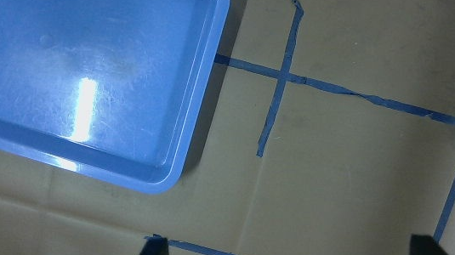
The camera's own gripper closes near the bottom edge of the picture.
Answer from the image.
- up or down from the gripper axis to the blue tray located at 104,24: up
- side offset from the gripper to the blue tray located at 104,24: 19 cm left
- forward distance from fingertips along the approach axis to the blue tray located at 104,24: 31 cm
